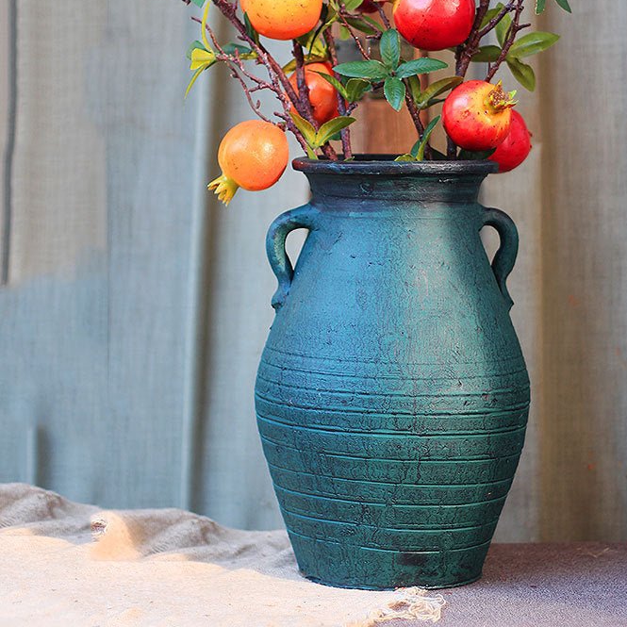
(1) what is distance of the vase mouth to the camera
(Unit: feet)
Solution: 3.9 feet
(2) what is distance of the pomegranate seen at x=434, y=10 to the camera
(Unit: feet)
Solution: 3.9 feet
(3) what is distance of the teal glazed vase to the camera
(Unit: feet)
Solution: 3.9 feet
